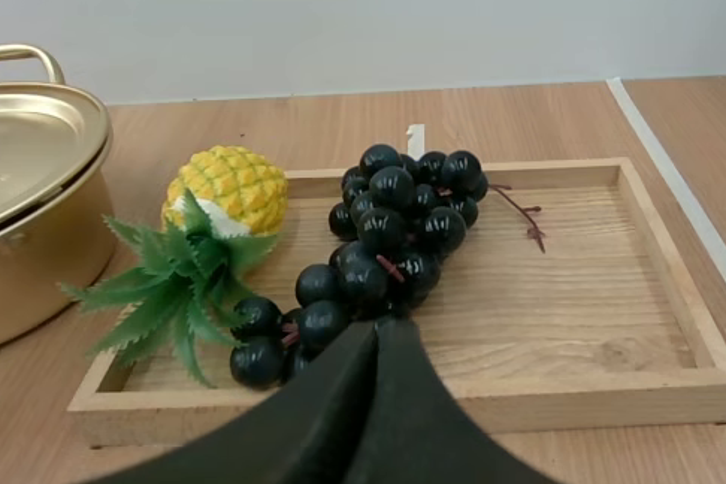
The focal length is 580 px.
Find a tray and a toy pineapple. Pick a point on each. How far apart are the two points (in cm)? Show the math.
Tray: at (590, 332), depth ≈ 26.2 cm
Toy pineapple: at (223, 209), depth ≈ 26.2 cm
Gap in the image plane ≈ 17.6 cm
Depth gap = 26.2 − 26.2 = 0.0 cm
Distance = √(gap in the image plane² + depth gap²) = √(17.6² + 0.0²) = 17.6 cm
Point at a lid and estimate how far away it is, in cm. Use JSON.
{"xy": [33, 135], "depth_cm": 30.3}
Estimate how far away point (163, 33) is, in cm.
44.9
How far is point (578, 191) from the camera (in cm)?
34.6
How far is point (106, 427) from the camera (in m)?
0.23
